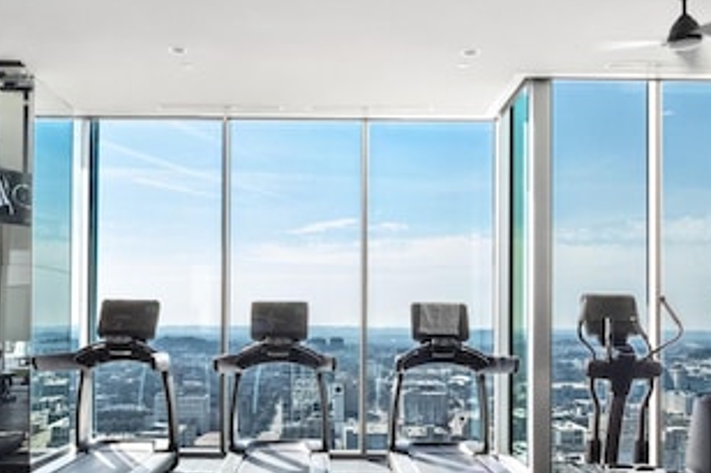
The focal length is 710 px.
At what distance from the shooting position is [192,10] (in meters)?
5.09

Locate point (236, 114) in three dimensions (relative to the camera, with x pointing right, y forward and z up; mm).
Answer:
(-1270, 7646, 1266)

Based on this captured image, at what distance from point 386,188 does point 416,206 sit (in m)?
0.38

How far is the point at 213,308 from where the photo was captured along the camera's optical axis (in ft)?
24.8

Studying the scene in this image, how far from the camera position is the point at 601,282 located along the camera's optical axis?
6.72 metres

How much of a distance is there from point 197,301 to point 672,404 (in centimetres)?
479

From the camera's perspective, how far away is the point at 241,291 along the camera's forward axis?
299 inches

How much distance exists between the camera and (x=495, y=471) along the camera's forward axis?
554cm

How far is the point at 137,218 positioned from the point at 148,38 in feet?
8.67

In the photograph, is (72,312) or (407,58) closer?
(407,58)

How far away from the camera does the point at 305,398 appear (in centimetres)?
750

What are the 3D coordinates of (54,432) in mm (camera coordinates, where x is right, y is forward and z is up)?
(-3024, 6807, -1966)

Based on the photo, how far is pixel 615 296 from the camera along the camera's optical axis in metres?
5.91

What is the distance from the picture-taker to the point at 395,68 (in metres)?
6.31

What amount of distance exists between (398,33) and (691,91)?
3197 mm

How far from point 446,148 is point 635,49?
250 centimetres

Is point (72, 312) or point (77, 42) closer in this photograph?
point (77, 42)

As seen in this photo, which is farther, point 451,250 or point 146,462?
point 451,250

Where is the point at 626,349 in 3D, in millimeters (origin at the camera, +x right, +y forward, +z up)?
(2168, 5787, -926)

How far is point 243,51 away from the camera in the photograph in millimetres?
5873

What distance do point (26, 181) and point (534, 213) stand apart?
461cm
